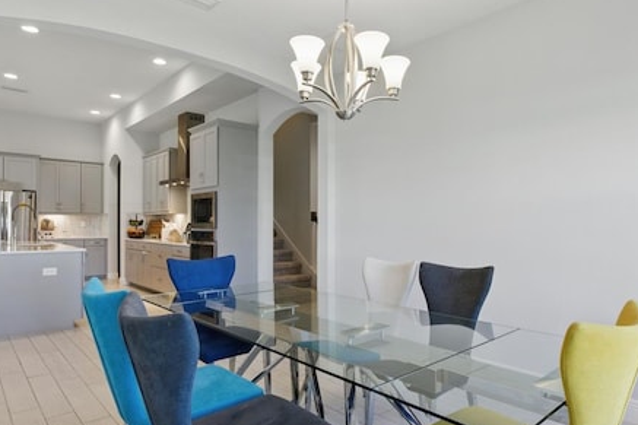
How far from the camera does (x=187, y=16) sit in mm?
3439

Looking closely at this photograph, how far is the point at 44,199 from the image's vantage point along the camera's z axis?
26.8ft

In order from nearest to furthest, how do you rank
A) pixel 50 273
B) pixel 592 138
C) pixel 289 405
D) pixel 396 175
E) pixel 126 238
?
pixel 289 405 < pixel 592 138 < pixel 396 175 < pixel 50 273 < pixel 126 238

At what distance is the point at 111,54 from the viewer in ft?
16.7

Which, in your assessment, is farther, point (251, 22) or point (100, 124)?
point (100, 124)

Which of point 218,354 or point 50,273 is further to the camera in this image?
point 50,273

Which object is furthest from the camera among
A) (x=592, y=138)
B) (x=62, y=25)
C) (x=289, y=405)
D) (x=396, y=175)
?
(x=396, y=175)

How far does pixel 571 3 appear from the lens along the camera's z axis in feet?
9.01

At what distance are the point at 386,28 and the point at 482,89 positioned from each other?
0.93 metres

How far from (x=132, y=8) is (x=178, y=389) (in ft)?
10.1

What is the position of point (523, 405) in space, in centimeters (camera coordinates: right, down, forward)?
(64, 60, 127)

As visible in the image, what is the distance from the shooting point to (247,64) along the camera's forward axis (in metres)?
3.96

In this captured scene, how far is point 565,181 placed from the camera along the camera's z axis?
2.76 meters

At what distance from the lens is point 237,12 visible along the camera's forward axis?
132 inches

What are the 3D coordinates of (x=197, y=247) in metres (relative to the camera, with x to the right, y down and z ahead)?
(-1.60, 0.48, 5.90)

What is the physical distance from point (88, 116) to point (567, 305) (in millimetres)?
8256

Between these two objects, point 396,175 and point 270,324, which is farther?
point 396,175

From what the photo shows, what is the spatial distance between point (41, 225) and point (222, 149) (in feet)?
16.5

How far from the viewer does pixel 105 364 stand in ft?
5.19

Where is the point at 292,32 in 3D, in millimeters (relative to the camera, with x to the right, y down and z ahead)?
(-204, -1496, 3646)

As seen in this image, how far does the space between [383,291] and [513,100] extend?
1688 mm

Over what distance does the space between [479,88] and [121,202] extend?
271 inches

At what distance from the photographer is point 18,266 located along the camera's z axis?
4.61m
